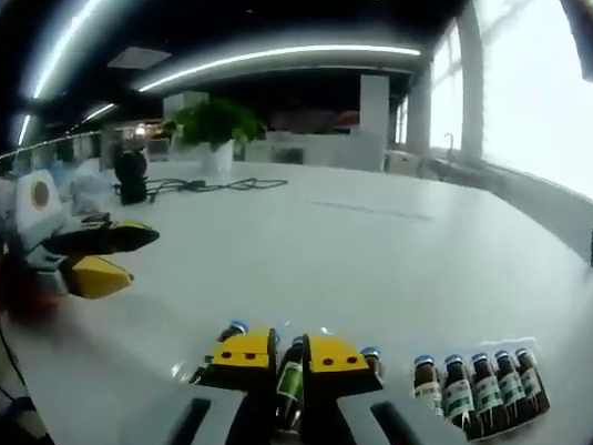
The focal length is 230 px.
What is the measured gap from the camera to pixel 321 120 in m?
5.118

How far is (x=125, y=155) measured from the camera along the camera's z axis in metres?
0.475

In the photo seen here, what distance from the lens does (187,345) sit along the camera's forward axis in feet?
0.517

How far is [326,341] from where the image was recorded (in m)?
0.095

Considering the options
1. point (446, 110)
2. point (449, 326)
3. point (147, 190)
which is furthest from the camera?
point (446, 110)

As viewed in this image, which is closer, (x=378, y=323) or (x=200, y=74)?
(x=378, y=323)

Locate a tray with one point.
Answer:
[479, 388]

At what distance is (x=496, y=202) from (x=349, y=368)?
0.975 meters

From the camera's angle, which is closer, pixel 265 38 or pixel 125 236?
pixel 125 236

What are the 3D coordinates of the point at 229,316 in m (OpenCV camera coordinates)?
(-0.061, 0.086, 0.197)

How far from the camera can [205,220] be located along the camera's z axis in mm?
423

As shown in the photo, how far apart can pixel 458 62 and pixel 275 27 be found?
9.436ft

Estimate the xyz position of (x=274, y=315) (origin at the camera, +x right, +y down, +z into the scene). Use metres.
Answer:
(-0.020, 0.085, 0.203)

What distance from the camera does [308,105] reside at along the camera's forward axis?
504.3 centimetres

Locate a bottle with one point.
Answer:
[288,382]

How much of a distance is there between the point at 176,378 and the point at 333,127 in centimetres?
558.6

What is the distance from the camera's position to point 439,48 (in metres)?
2.568

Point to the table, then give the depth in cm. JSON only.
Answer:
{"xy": [374, 267], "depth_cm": 28.2}

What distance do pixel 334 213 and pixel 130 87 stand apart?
6338 millimetres

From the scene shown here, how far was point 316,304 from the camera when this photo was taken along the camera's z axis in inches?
8.62
